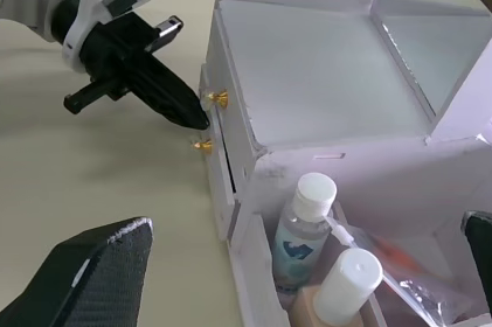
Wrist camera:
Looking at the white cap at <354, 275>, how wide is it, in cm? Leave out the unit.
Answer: 2.3
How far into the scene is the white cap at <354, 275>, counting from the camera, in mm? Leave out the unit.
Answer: 227
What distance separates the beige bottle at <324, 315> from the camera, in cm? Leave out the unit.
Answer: 25.0
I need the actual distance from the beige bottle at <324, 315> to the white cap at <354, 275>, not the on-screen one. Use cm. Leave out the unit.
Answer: 3.7
